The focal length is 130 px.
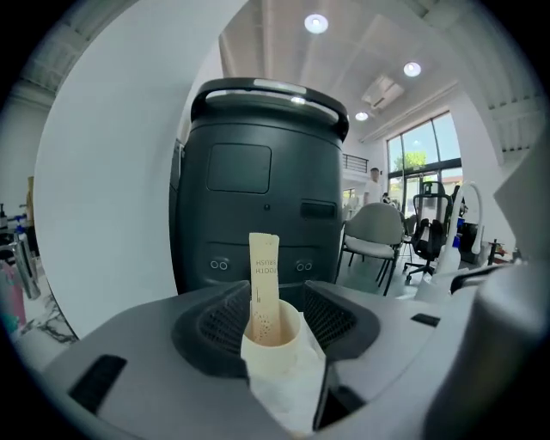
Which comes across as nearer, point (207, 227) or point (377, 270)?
point (207, 227)

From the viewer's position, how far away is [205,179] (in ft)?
0.957

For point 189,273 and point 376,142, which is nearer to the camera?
point 189,273

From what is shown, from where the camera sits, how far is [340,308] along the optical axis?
0.054 meters

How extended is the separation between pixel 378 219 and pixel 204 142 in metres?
1.003

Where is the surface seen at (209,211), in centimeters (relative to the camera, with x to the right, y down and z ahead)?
(-16.7, -1.6, 29.9)

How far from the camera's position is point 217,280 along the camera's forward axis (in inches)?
12.43

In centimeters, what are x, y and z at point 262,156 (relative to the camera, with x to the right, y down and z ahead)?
(-3.6, -15.2, 30.2)

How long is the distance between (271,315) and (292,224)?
0.723 feet

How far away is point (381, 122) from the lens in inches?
152.24

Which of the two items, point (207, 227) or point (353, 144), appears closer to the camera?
point (207, 227)

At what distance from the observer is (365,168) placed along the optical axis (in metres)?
5.516

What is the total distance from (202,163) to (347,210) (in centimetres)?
110.6

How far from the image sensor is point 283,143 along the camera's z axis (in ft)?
1.009

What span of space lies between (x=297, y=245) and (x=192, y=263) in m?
0.295

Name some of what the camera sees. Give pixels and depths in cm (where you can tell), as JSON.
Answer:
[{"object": "toothbrush", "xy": [264, 276], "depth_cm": 17.0}, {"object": "cup", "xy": [280, 344]}]

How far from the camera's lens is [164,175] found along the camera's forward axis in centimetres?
20.8

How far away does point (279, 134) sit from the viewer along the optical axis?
0.304 metres
